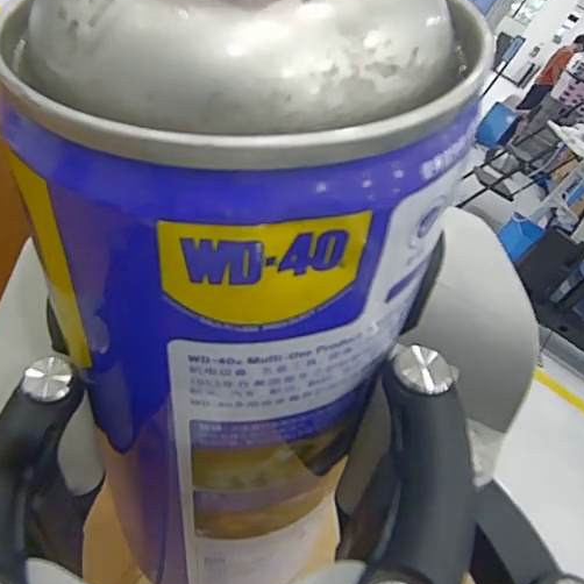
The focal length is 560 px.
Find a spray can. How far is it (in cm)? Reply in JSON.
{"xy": [235, 157], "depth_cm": 5.6}
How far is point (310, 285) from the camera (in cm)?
6.7
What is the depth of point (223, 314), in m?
0.068
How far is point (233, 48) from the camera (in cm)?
5.7
